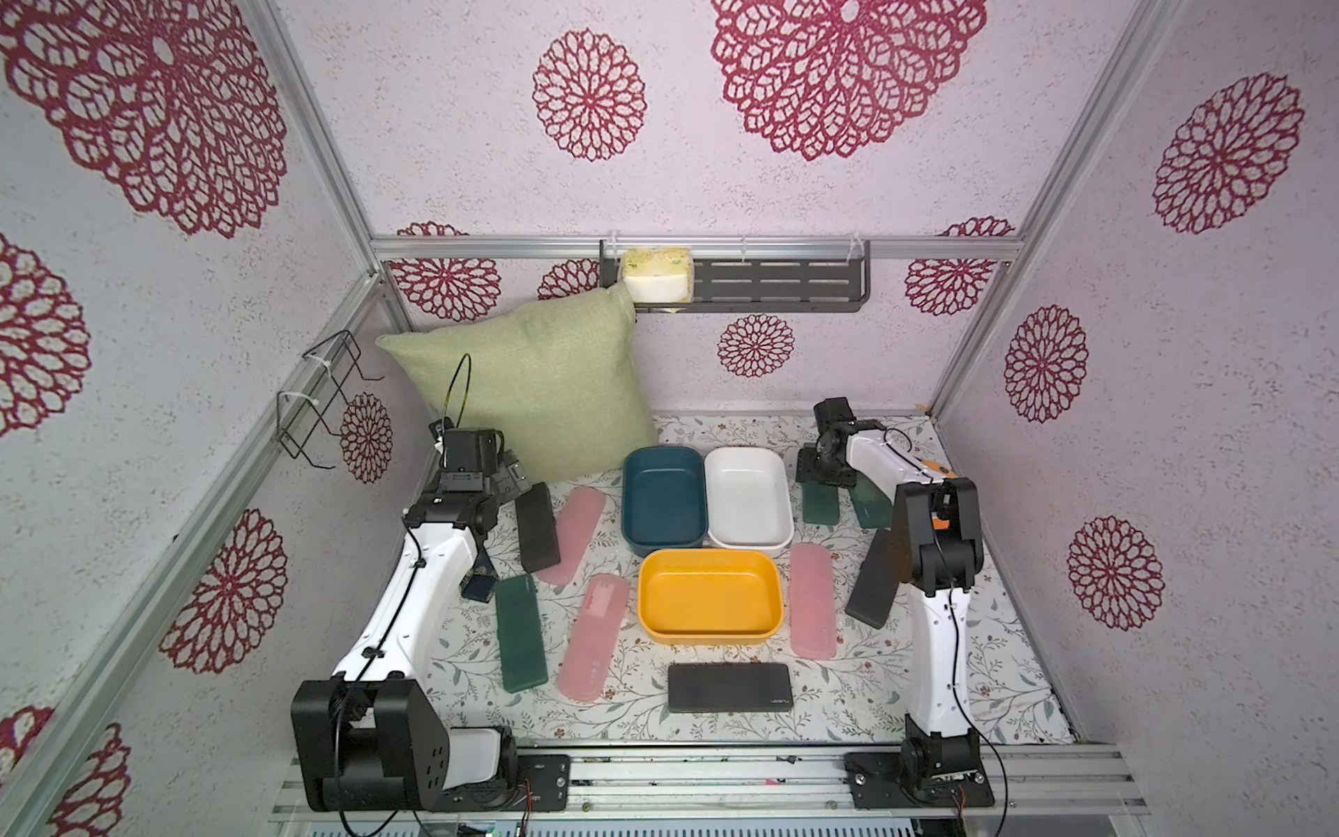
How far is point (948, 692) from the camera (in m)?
0.651
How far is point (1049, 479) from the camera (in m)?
0.931
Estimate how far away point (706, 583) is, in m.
0.969
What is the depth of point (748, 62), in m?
0.753
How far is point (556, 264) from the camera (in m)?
0.996
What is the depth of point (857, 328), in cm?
111.7
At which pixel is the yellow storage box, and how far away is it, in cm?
(687, 596), 94.7 cm
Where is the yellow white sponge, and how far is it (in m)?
(657, 274), 0.917 m
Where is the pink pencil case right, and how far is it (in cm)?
(812, 626), 90.8 cm
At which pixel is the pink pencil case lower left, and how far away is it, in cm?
(588, 654), 87.6 cm
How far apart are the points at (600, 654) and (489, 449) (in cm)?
42.0
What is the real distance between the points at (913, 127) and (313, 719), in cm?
107.2
